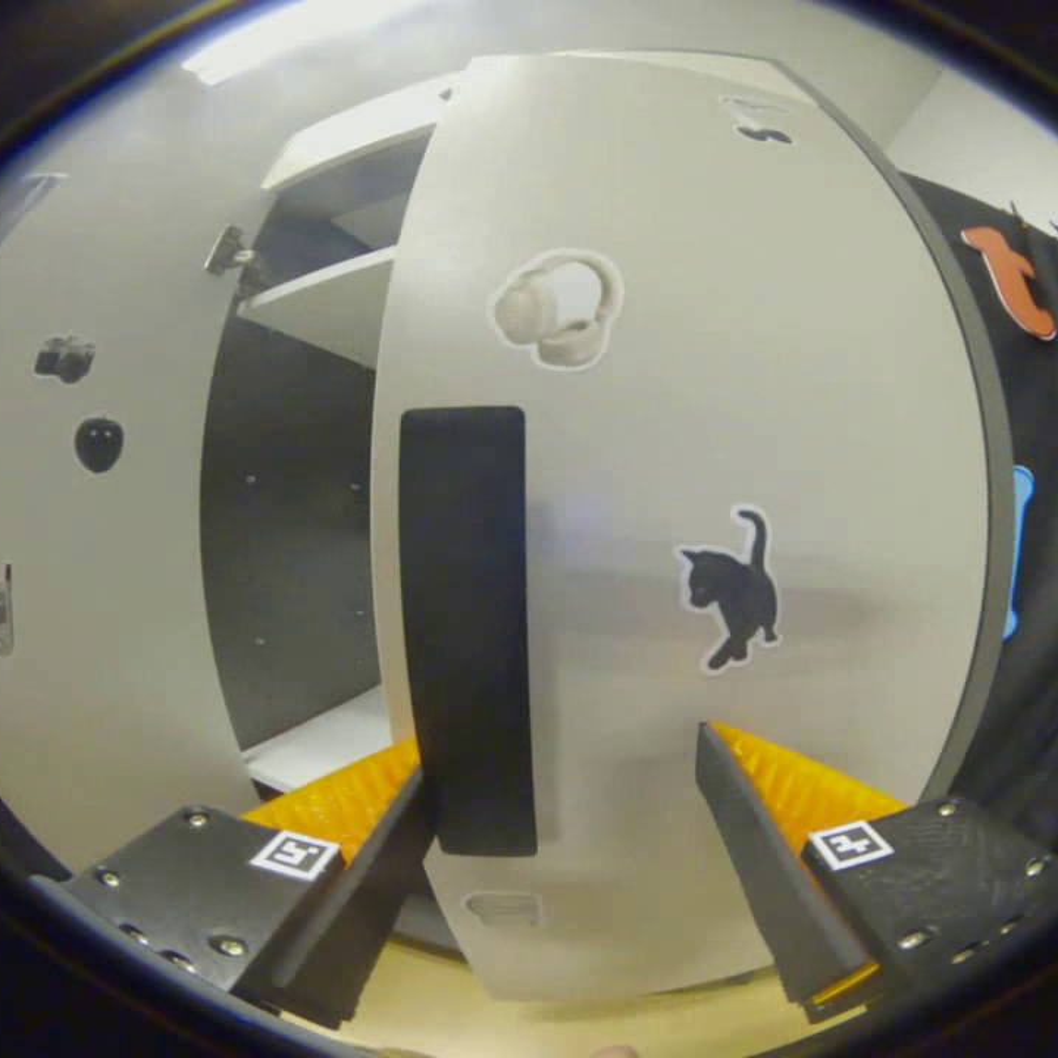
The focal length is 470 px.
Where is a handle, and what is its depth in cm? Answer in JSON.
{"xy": [463, 616], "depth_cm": 11.3}
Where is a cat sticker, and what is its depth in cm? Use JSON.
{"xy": [735, 588], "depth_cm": 14.6}
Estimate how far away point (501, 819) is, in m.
0.117
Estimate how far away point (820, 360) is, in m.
0.140
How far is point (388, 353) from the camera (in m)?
0.142
